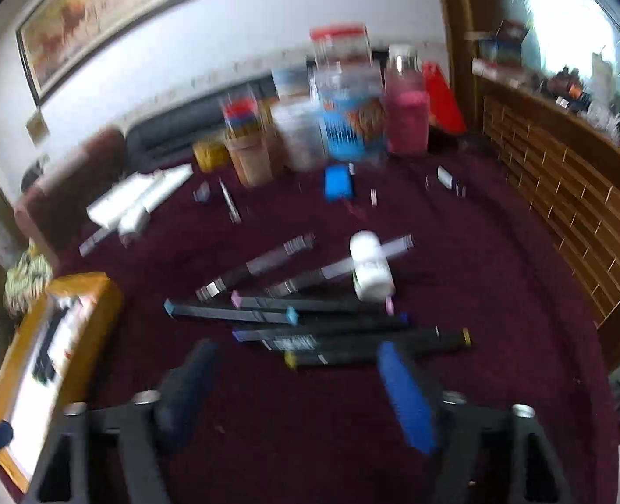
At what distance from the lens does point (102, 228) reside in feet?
1.50

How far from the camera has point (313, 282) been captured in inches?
10.01

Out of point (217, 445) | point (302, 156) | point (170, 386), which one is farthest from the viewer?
point (302, 156)

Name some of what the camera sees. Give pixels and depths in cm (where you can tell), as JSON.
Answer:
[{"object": "charger", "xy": [134, 222], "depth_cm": 38.9}, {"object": "blue box", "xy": [339, 182], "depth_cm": 35.3}, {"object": "small white bottle", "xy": [370, 266], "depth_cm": 21.9}, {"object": "wooden cabinet", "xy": [567, 205]}]

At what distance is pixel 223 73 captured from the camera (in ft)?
4.34

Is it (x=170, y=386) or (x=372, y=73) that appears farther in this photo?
(x=372, y=73)

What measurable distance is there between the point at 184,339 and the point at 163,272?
0.401 ft

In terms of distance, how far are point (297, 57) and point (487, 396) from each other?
1.70 metres

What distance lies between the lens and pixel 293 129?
1.269 ft

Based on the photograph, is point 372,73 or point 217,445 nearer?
point 217,445

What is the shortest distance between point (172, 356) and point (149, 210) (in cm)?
35.4

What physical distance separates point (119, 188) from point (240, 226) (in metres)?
0.52

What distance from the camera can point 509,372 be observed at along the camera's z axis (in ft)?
0.50

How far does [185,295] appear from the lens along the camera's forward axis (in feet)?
0.90

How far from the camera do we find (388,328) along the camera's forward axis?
0.20 meters

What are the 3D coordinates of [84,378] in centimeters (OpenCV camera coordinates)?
(-25.0, 13.5, 19.4)

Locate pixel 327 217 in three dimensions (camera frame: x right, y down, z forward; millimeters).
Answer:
(21, -42, 327)

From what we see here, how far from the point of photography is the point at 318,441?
15.1 centimetres
